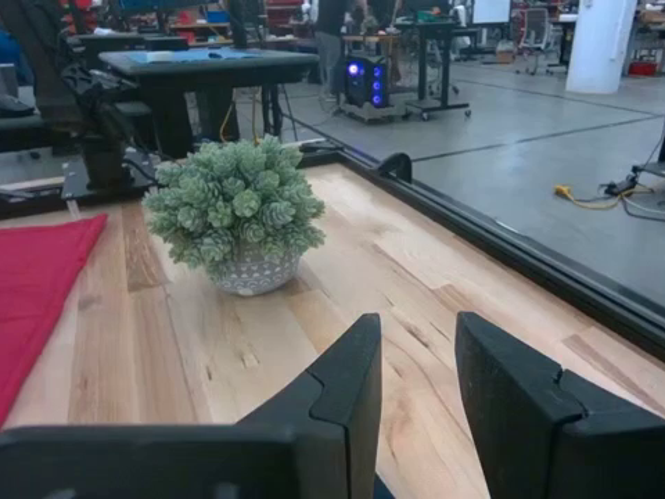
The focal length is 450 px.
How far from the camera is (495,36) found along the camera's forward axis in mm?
5431

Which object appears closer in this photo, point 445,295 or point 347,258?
point 445,295

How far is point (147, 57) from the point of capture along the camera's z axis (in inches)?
45.26

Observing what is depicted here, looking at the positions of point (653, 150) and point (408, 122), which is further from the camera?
point (408, 122)

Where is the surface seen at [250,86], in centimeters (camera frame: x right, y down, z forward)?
(-20.5, -41.3, 116.0)

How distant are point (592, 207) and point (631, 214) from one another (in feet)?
0.68

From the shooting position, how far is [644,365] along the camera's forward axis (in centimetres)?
32.1

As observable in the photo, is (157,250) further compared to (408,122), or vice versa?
(408,122)

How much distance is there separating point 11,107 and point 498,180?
8.493 feet

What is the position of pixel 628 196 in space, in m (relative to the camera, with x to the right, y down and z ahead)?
(1.838, -0.332, 2.610)

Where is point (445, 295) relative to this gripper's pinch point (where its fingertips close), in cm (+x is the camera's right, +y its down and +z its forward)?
(8.7, 2.5, 31.2)

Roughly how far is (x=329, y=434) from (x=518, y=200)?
109.66 inches

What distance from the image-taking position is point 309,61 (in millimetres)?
1226

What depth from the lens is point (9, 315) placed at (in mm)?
432

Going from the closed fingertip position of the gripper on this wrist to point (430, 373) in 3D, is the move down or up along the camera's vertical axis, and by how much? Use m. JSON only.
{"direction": "down", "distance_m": 0.074}

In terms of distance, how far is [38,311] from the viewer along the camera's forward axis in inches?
17.09

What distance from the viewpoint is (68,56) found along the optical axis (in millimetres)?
596

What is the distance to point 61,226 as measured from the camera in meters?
0.60

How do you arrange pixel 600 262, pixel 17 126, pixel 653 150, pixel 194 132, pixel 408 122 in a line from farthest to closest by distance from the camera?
pixel 408 122 > pixel 653 150 > pixel 600 262 > pixel 194 132 > pixel 17 126

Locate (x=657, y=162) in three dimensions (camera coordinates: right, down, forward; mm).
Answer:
(2073, -554, 2658)

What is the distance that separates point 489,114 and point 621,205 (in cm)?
211.9

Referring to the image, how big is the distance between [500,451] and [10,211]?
0.75m

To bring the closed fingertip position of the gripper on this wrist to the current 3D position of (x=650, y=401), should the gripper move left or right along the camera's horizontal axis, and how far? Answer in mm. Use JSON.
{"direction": "right", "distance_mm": 202}

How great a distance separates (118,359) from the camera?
37.1 centimetres

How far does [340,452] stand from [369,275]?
16.14 inches

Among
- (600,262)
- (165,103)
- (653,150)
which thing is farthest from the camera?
(653,150)

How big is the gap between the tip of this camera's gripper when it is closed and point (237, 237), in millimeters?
288
